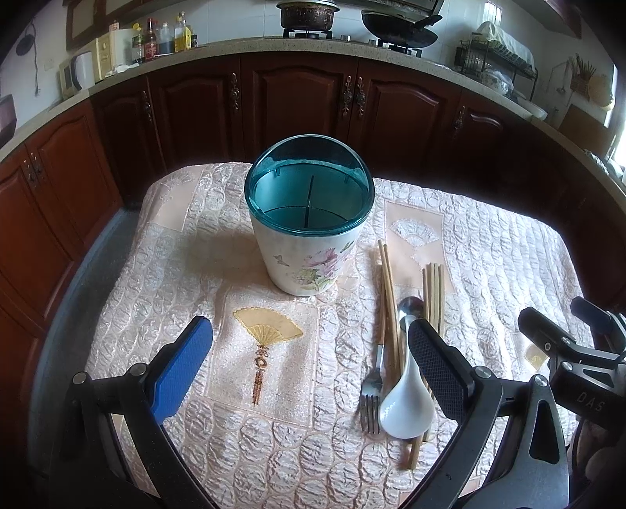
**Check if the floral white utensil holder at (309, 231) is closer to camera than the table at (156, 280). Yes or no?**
Yes.

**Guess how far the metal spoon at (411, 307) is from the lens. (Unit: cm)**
26.1

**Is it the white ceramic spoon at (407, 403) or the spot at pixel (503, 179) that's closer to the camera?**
white ceramic spoon at (407, 403)

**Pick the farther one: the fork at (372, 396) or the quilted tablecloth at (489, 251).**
quilted tablecloth

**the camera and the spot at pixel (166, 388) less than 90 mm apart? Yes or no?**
Yes.

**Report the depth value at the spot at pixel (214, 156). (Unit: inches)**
35.0

